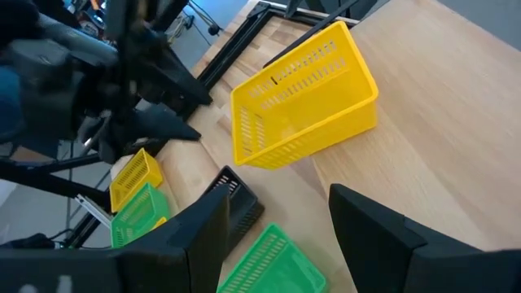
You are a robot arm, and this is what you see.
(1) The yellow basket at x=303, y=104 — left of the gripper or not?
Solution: No.
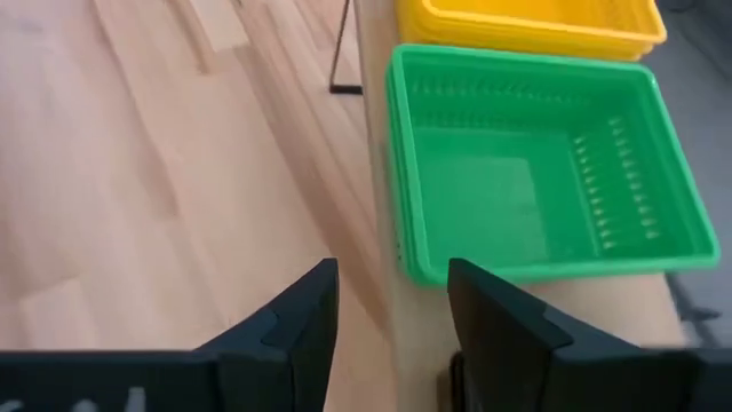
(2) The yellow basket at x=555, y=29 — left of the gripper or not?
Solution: No.
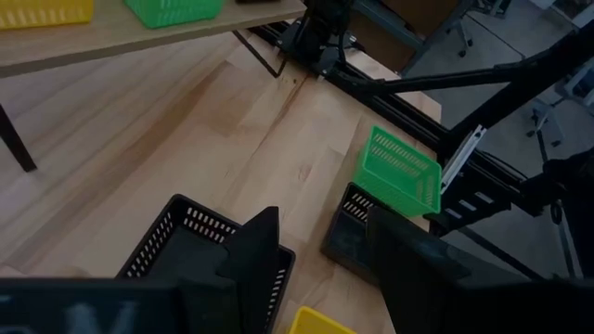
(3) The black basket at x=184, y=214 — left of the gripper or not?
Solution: Yes.
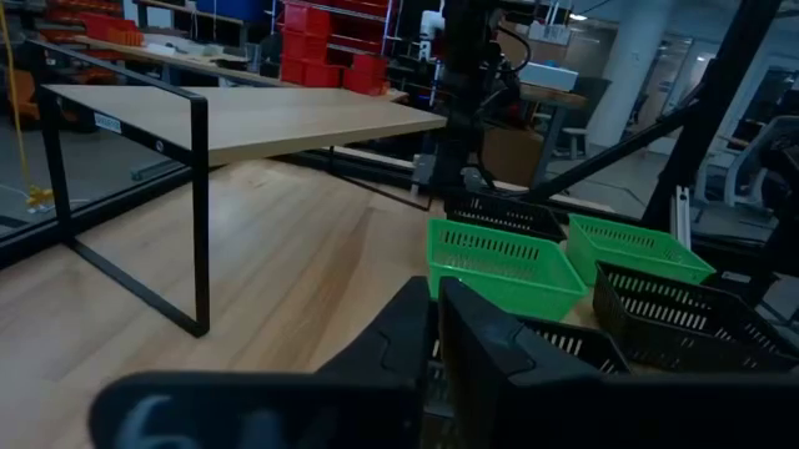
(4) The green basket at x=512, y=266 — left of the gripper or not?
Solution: No.
